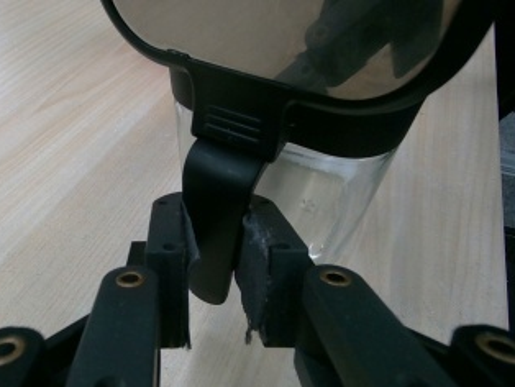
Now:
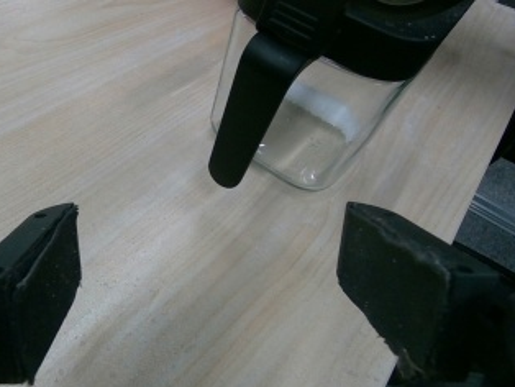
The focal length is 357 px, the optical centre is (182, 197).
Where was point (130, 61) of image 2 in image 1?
[78, 167]
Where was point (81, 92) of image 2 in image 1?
[30, 224]
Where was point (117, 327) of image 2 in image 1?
out of view
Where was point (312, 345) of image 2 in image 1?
out of view
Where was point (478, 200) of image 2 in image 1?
hidden
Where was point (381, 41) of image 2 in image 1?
[354, 117]
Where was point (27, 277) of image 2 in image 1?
on the gripper
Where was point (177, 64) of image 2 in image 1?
[130, 154]
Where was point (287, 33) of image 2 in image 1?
[235, 140]
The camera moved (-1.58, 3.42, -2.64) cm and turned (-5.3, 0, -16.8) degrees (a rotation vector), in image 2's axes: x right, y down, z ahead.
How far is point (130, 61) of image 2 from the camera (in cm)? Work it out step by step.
Match in image 1: (78, 167)
Lens distortion: small
With the camera's turn undone = (78, 167) rotated by (5.3, 0, 16.8) degrees = (95, 104)
Parallax in y = 104 − 61 = 43 px
Pixels from centre = 104 − 197 = -93 px
Depth = (focal length × move down − pixels from centre × move ahead) ÷ parallax = (357 × 3.42 − (-93) × (-2.64)) ÷ 43 = (1220.94 − 245.52) ÷ 43 = 975.42 ÷ 43 = 22.7 cm
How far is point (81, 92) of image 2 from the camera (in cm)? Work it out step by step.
Match in image 1: (30, 224)
Lens distortion: small
With the camera's turn undone = (30, 224) rotated by (5.3, 0, 16.8) degrees = (33, 146)
Parallax in y = 146 − 92 = 54 px
Pixels from centre = 146 − 197 = -51 px
Depth = (focal length × move down − pixels from centre × move ahead) ÷ parallax = (357 × 3.42 − (-51) × (-2.64)) ÷ 54 = (1220.94 − 134.64) ÷ 54 = 1086.3 ÷ 54 = 20.1 cm
